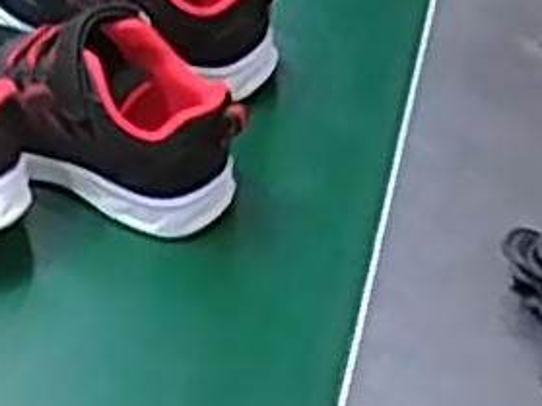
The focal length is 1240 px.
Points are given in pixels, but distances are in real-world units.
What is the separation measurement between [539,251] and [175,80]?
0.185 meters

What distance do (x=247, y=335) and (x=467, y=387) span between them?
96 mm

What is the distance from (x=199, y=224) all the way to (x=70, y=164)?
0.067 m

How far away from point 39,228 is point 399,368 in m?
0.182

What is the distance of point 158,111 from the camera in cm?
60.7

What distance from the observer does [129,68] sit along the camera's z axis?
0.599 metres

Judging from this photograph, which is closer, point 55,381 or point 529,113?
point 55,381

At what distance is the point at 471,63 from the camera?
666mm

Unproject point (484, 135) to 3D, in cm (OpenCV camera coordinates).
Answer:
(10.4, -3.4, 62.6)

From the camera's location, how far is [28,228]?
1.914 ft

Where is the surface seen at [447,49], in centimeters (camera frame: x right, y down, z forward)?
(9.2, -8.1, 66.8)

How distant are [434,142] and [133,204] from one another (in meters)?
0.150

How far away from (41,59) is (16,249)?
91 millimetres

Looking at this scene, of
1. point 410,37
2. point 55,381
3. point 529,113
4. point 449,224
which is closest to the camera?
point 55,381

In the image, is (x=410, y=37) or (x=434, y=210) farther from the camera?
(x=410, y=37)

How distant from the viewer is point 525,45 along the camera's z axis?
70.2 cm

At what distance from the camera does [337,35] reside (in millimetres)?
727

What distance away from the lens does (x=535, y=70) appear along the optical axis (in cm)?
68.5

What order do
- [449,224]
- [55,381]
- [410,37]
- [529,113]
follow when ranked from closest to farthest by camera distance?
[55,381]
[449,224]
[529,113]
[410,37]

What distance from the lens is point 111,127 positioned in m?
0.552

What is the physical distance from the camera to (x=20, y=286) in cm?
56.2

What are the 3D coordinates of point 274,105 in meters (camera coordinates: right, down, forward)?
(0.002, -0.052, 0.668)

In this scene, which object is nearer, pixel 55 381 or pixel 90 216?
pixel 55 381
